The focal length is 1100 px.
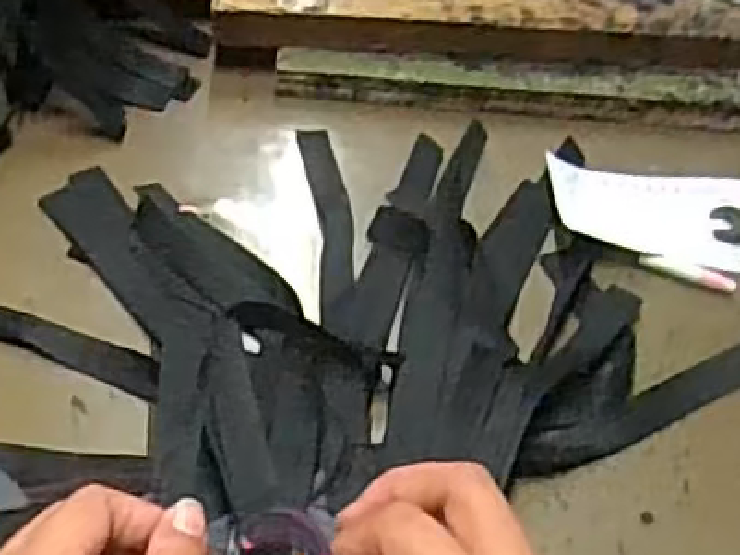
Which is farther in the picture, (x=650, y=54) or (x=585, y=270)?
(x=650, y=54)

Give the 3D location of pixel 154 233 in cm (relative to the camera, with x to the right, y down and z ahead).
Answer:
(-9.8, -2.0, 50.0)

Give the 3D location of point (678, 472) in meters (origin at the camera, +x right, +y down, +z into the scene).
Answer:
(0.124, 0.078, 0.441)

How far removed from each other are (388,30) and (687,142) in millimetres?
165

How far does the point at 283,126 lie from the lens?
552 mm

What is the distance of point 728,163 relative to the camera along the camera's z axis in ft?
1.854

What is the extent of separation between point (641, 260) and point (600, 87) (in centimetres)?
10.8

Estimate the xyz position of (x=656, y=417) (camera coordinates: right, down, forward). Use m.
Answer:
(0.119, 0.058, 0.457)

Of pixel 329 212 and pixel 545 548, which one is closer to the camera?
pixel 545 548

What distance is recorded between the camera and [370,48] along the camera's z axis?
1.831 ft

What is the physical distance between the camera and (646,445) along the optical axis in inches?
17.67

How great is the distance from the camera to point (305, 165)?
534 millimetres

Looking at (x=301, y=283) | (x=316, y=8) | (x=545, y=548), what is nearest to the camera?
(x=545, y=548)

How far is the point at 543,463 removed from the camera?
0.438m

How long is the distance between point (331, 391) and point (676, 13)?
0.956 feet

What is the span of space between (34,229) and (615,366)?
267 mm

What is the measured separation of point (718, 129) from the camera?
56.5 centimetres

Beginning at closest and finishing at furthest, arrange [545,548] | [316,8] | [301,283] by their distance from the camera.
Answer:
[545,548], [301,283], [316,8]

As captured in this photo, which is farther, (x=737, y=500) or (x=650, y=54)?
(x=650, y=54)

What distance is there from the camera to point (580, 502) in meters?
0.430

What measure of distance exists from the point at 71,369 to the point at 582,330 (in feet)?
0.710

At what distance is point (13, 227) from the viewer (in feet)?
1.649
